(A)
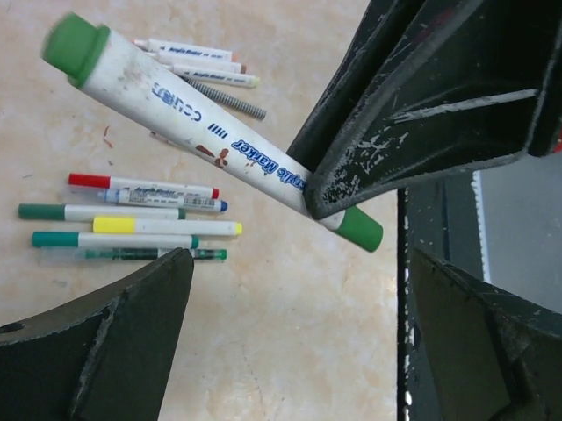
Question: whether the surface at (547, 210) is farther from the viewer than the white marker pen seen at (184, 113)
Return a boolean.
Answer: True

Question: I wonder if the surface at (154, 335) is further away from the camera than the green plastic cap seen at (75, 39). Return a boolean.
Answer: True

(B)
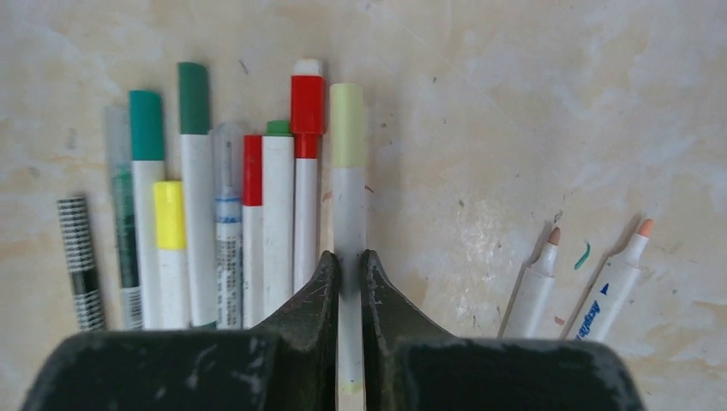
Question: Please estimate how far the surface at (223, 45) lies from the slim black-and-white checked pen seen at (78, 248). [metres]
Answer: 0.120

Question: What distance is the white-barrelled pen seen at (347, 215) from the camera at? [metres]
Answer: 0.139

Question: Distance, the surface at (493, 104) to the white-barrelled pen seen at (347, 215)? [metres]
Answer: 0.079

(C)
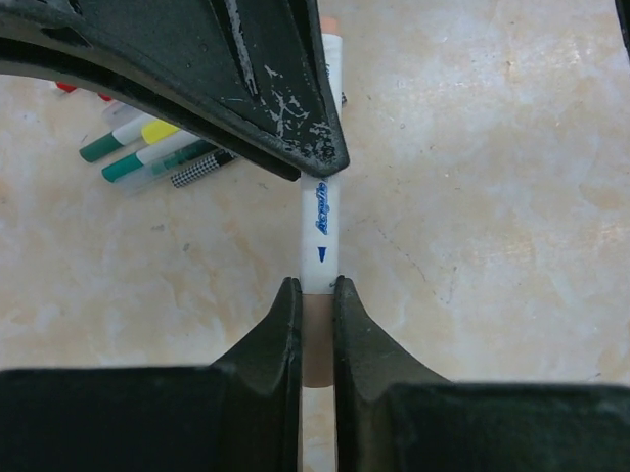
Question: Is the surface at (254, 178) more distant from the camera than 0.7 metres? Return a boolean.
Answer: False

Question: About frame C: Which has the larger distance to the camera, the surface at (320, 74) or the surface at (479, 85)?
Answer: surface at (479, 85)

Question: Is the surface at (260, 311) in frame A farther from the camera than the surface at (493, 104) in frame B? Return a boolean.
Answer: True

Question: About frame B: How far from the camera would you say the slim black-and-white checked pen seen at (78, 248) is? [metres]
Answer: 0.178

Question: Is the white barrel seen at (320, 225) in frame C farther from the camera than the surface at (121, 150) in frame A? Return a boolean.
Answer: False

